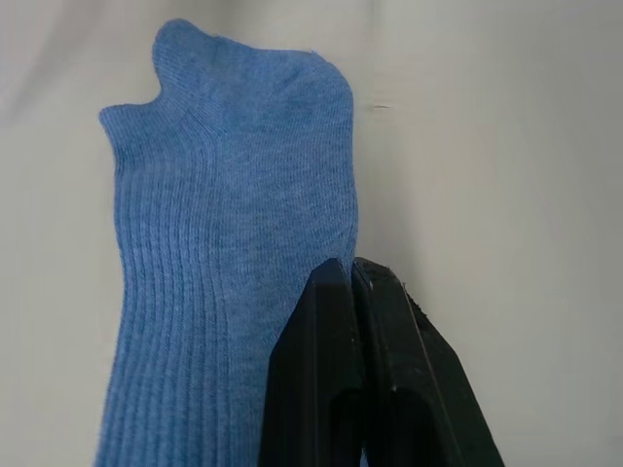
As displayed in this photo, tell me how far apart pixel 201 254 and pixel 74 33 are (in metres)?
0.18

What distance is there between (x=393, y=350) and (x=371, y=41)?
0.14 meters

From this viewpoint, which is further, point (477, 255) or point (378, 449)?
point (477, 255)

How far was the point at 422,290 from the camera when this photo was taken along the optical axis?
0.10m

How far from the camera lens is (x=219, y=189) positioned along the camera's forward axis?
0.392ft

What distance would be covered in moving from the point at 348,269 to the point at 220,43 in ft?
0.36

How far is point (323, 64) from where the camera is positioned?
136 mm

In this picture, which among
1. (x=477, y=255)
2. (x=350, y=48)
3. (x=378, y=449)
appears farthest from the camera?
(x=350, y=48)

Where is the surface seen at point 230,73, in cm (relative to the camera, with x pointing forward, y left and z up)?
(13.9, 3.1, 5.8)

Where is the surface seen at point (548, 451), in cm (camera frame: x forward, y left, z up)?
(8.5, -5.3, -4.9)

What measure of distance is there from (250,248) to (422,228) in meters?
0.05

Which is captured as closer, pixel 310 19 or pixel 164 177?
pixel 164 177

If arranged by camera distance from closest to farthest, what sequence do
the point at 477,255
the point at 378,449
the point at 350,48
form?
the point at 378,449 → the point at 477,255 → the point at 350,48

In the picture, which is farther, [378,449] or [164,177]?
[164,177]

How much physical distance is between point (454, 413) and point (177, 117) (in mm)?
126

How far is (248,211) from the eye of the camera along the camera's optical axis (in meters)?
0.11

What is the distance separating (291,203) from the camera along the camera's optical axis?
0.365ft

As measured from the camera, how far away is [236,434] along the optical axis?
0.257 ft

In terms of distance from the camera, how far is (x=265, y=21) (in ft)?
0.58

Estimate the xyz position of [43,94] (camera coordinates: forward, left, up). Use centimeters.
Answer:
(18.3, 13.3, 6.8)

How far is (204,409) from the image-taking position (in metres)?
0.09

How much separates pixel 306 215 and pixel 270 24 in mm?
114

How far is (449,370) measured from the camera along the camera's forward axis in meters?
0.06
